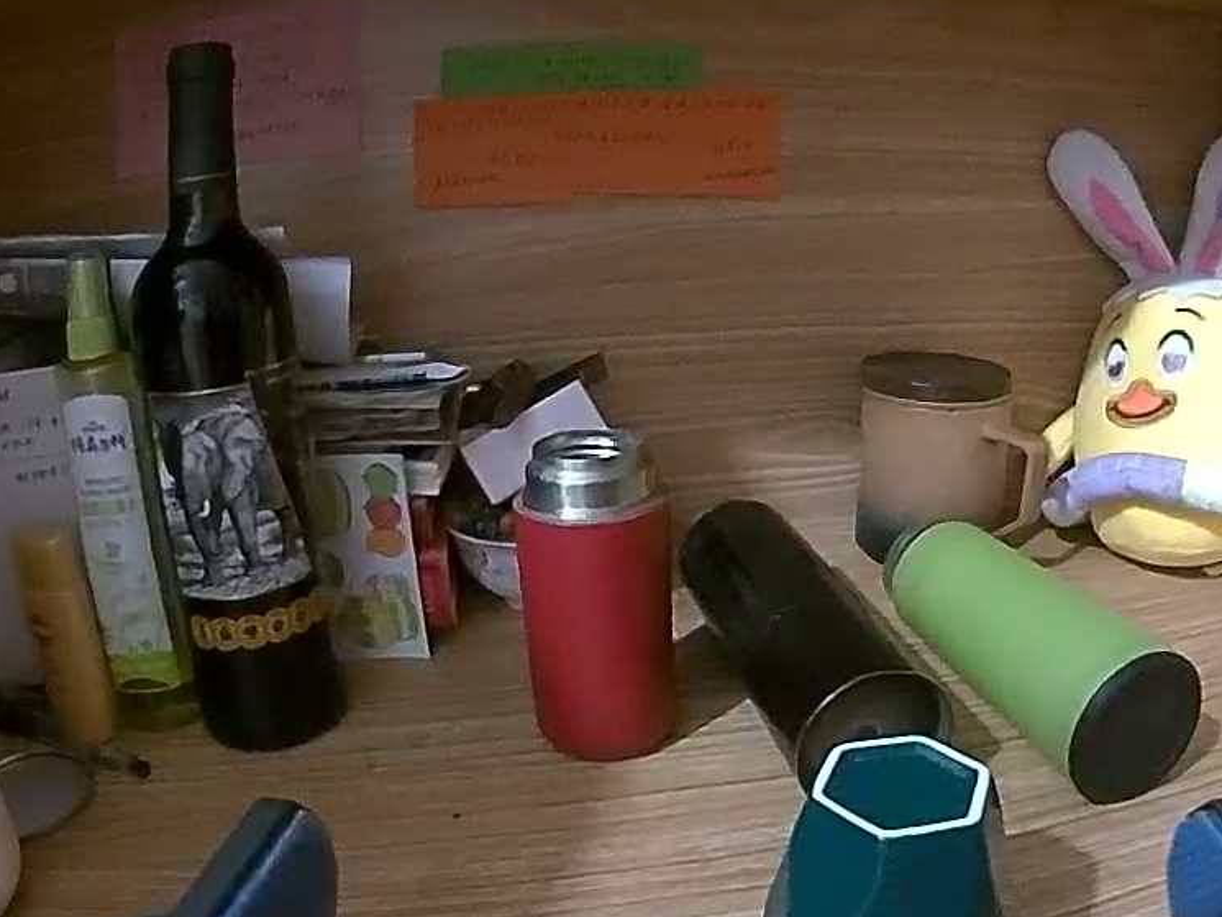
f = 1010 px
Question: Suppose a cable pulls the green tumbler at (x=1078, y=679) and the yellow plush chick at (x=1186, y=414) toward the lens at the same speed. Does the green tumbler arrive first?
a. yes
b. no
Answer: a

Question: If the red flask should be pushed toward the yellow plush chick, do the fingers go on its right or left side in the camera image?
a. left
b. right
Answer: a

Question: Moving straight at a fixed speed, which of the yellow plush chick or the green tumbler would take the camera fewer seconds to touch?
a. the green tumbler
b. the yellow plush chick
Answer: a

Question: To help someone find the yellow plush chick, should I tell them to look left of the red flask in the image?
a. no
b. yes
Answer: a

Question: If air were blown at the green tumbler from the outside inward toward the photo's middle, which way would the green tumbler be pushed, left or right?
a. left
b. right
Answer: a

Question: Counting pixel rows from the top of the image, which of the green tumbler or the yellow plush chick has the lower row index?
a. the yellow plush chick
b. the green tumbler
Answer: a

